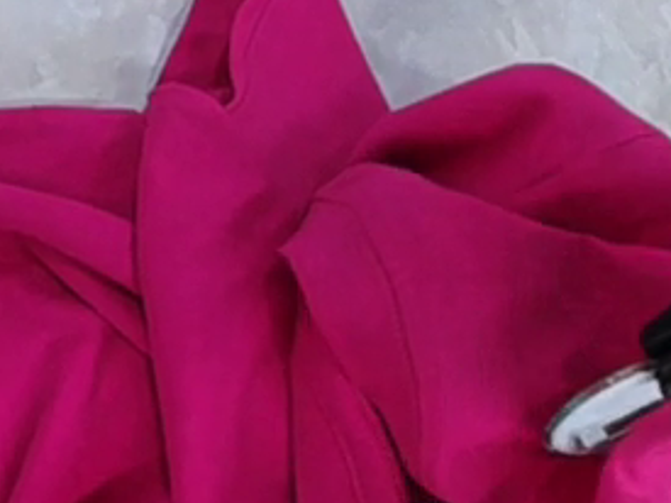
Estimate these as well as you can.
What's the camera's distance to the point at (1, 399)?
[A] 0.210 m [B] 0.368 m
A
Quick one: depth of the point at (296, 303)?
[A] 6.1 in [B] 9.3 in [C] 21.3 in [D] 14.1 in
B
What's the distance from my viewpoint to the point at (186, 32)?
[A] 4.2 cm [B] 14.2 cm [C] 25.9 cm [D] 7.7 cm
C
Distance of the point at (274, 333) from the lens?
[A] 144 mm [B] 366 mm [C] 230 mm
C
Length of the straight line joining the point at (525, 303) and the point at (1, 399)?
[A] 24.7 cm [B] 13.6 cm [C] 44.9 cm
B
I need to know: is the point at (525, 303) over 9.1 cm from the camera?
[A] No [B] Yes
B
